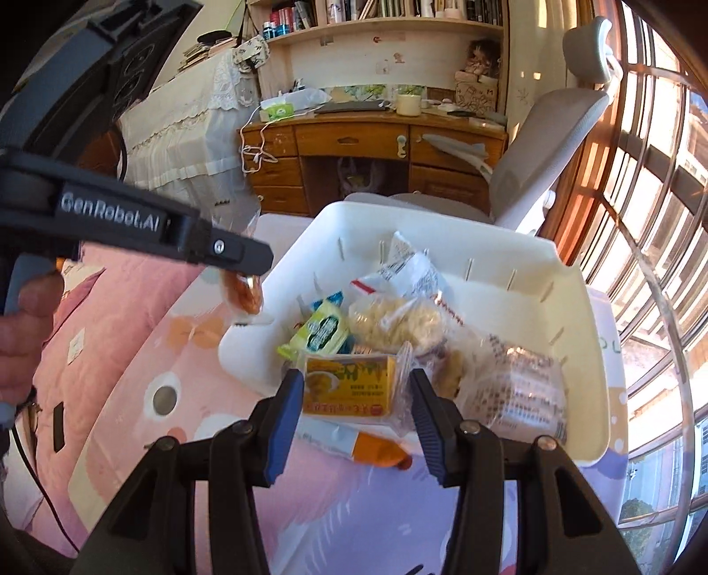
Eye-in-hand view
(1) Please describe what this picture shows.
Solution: The picture shows a gripper holding a small yellow-labelled packet in front of a white plastic bin of wrapped items, with a bed, a wooden desk, bookshelves, a grey chair and a barred window around it.
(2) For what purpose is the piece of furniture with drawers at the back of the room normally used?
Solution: It is normally used as a surface for working, writing or studying, with drawers for storage.
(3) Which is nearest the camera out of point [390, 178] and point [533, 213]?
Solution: Point [533, 213]
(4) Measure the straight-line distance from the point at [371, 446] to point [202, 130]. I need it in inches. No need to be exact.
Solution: Around 59 in
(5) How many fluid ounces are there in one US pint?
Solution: There are 16 US fluid ounces in one US pint.
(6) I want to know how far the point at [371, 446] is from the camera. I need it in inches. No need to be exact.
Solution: Around 7 in
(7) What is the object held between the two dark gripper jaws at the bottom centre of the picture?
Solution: It is a small packet with a yellow label and clear wrapping.
